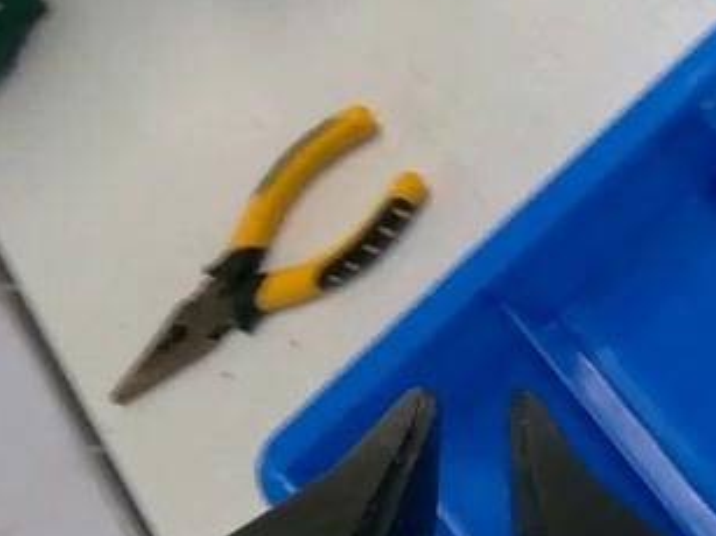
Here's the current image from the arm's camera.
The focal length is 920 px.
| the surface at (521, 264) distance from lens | 10.3 in |
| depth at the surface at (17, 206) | 18.4 in |
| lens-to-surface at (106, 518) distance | 16.2 in |
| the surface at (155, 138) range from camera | 17.1 in |
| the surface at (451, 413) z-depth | 13.1 in |
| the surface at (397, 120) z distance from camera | 14.8 in |
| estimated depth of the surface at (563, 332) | 12.7 in |
